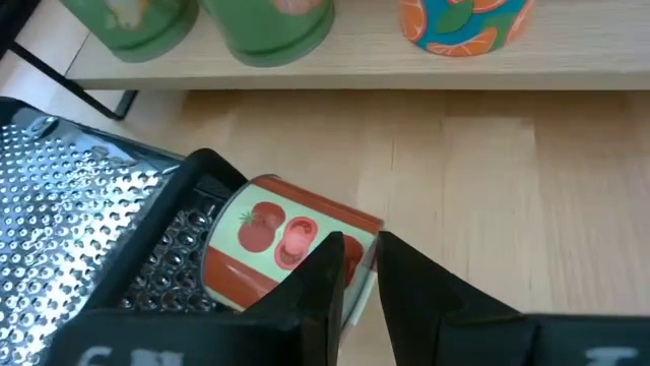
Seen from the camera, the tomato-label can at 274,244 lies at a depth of 11.6 centimetres.
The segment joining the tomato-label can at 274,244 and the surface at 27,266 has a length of 10.6 centimetres.
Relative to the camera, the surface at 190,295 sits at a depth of 13.2 centimetres.
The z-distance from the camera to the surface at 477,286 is 15.6 centimetres.
